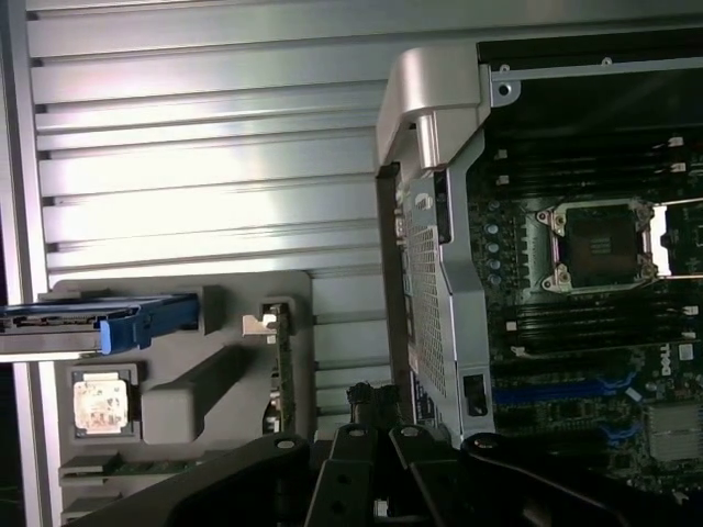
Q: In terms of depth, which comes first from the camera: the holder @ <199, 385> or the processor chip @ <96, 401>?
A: holder
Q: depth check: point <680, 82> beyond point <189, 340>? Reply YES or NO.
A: NO.
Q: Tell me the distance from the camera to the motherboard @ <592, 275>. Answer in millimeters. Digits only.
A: 355
